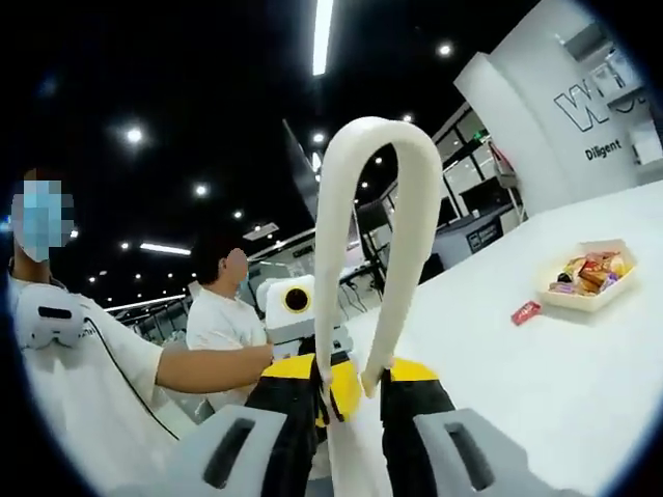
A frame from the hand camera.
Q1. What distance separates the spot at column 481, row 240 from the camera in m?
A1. approximately 1.88 m

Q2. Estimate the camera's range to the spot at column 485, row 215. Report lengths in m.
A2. approximately 1.90 m

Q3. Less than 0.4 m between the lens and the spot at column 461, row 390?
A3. yes

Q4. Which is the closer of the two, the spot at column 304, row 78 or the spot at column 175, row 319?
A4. the spot at column 304, row 78

